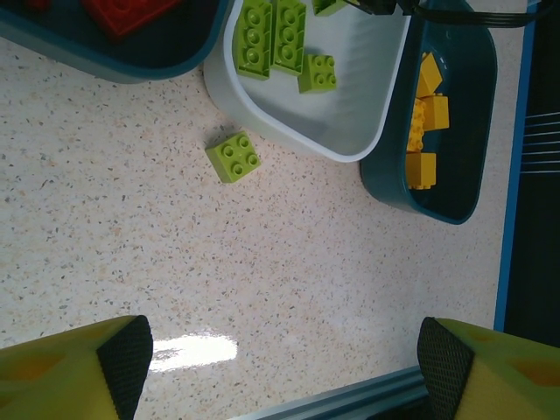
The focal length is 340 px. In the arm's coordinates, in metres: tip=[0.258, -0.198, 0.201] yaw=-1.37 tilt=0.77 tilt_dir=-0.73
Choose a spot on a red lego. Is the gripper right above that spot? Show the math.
Red lego: pixel (119, 17)
Where the gripper would land: (123, 247)
Gap right in the picture ≈ -0.005 m
Gap up in the picture ≈ 0.151 m
Picture right, in the arm's axes = (cos(yaw), sin(yaw)) = (cos(-1.37), sin(-1.37)) = (0.199, -0.980)
Picture up, in the arm's axes = (-sin(yaw), cos(yaw)) = (0.980, 0.199)
Move = gap right * picture right + gap up * picture up = -0.005 * (0.199, -0.980) + 0.151 * (0.980, 0.199) = (0.147, 0.035) m
New position = tip + move = (0.258, -0.198) + (0.147, 0.035) = (0.405, -0.163) m
Length of the move = sqrt(0.147^2 + 0.035^2) = 0.151 m
Lined up (within 0.02 m)? 0.151 >= 0.02, so no
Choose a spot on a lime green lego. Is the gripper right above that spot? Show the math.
Lime green lego: pixel (234, 157)
Where the gripper would land: (123, 247)
Gap right in the picture ≈ 0.079 m
Gap up in the picture ≈ 0.068 m
Picture right, in the arm's axes = (cos(yaw), sin(yaw)) = (cos(-1.37), sin(-1.37)) = (0.199, -0.980)
Picture up, in the arm's axes = (-sin(yaw), cos(yaw)) = (0.980, 0.199)
Move = gap right * picture right + gap up * picture up = 0.079 * (0.199, -0.980) + 0.068 * (0.980, 0.199) = (0.082, -0.064) m
New position = tip + move = (0.258, -0.198) + (0.082, -0.064) = (0.340, -0.262) m
Length of the move = sqrt(0.082^2 + (-0.064)^2) = 0.104 m
Lined up (within 0.02 m)? 0.104 >= 0.02, so no
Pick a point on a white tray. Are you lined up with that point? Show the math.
White tray: pixel (337, 124)
Where the gripper would land: (123, 247)
Gap right in the picture ≈ 0.193 m
Gap up in the picture ≈ 0.108 m
Picture right, in the arm's axes = (cos(yaw), sin(yaw)) = (cos(-1.37), sin(-1.37)) = (0.199, -0.980)
Picture up, in the arm's axes = (-sin(yaw), cos(yaw)) = (0.980, 0.199)
Move = gap right * picture right + gap up * picture up = 0.193 * (0.199, -0.980) + 0.108 * (0.980, 0.199) = (0.144, -0.168) m
New position = tip + move = (0.258, -0.198) + (0.144, -0.168) = (0.402, -0.366) m
Length of the move = sqrt(0.144^2 + (-0.168)^2) = 0.221 m
Lined up (within 0.02 m)? 0.221 >= 0.02, so no
